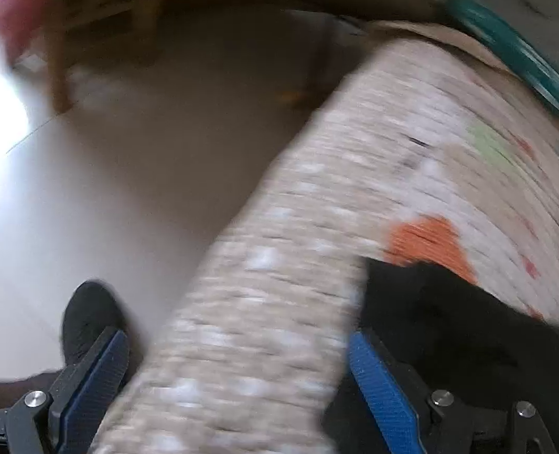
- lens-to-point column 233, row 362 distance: 148 mm.
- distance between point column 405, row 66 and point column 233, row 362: 388 mm.
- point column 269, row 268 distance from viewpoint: 184 mm.
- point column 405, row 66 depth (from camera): 354 mm.
